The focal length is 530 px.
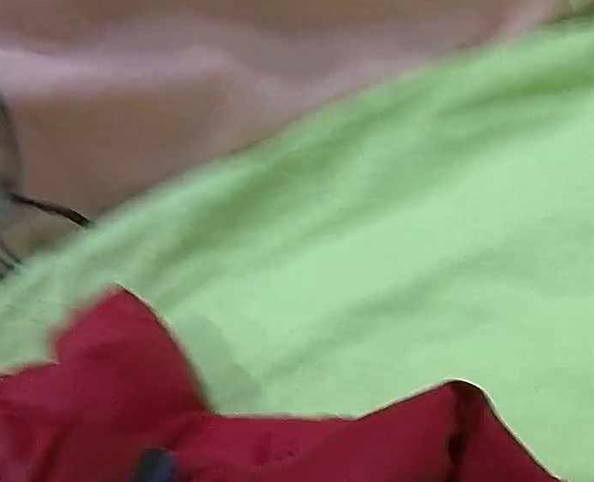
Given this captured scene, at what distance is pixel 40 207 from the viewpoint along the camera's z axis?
1.064ft

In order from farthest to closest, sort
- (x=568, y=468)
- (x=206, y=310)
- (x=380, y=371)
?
(x=206, y=310), (x=380, y=371), (x=568, y=468)

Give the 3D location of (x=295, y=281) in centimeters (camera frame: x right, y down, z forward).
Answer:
(-0.1, 2.3, 29.0)

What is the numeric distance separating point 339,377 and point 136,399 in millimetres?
100

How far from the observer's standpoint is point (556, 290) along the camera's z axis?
0.759 ft

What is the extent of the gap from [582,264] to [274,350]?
0.540 ft

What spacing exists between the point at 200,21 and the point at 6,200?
0.561ft

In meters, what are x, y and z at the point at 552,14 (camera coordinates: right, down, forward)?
(0.182, -0.169, 0.320)

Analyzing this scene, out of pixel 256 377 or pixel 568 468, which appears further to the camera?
pixel 256 377

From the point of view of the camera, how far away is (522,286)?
0.240m

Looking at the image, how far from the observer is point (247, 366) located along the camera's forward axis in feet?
0.867

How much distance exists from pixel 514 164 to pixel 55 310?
0.311 meters

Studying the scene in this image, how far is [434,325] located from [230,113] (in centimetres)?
18.0

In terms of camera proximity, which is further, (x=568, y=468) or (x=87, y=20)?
(x=87, y=20)

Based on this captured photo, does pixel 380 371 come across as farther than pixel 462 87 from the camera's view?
No

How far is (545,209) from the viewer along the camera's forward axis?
10.38 inches

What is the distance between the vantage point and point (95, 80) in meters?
0.284

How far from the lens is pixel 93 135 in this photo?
305 mm

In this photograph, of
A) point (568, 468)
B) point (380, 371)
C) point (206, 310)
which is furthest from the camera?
point (206, 310)

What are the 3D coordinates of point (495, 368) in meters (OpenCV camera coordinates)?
(0.090, 0.054, 0.218)

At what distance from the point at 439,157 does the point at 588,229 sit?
99 mm

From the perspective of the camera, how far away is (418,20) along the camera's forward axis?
31.3cm

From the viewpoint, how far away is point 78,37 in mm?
266
